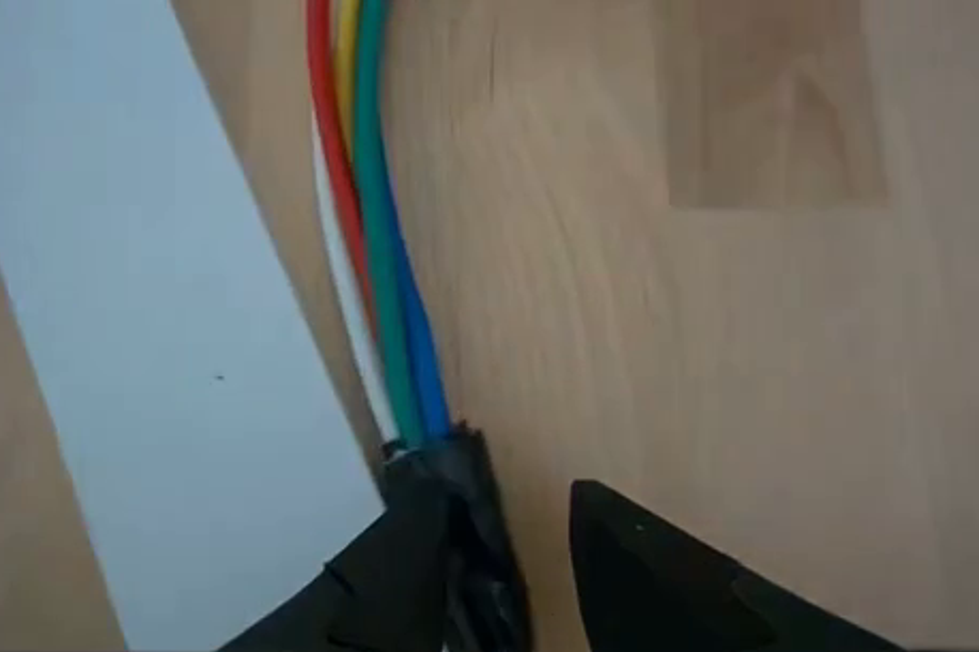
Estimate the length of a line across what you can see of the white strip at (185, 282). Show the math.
Physical span ≈ 5.2 cm
Opposite edges: (23, 339), (274, 252)
Span in pixels = √((274 − 23)² + (339 − 252)²) = 266 px
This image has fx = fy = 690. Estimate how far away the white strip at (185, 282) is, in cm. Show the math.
Depth = focal length × physical span ÷ span in pixels = 690 × 5.2 ÷ 266 = 13.5 cm
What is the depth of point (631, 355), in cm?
13.3
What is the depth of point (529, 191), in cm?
14.0
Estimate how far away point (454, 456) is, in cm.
11.6
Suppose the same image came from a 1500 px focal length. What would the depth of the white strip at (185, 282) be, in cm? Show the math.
Depth = focal length × physical span ÷ span in pixels = 1500 × 5.2 ÷ 266 = 29.3 cm
